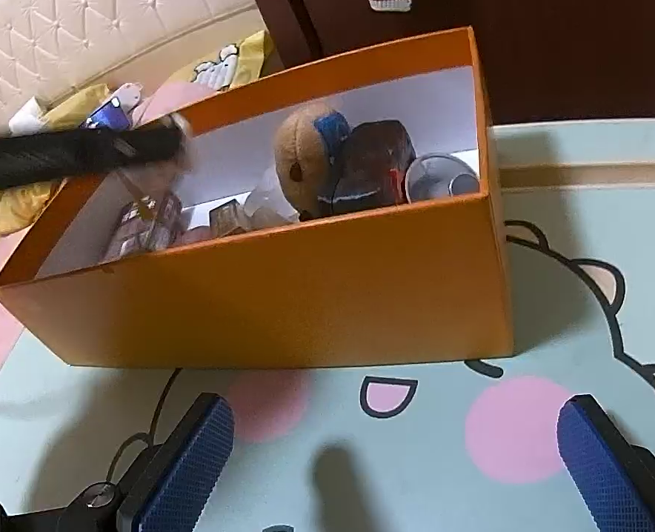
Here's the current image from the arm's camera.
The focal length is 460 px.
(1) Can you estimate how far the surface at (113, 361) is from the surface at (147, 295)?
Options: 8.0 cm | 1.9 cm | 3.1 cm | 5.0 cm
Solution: 8.0 cm
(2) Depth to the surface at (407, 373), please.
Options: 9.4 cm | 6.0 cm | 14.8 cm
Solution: 14.8 cm
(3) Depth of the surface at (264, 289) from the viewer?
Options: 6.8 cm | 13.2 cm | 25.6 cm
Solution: 13.2 cm
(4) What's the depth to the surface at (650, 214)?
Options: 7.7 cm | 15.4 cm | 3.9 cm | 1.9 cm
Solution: 15.4 cm
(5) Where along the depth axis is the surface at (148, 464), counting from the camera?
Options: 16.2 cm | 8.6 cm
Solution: 8.6 cm
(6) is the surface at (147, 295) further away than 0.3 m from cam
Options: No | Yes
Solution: No
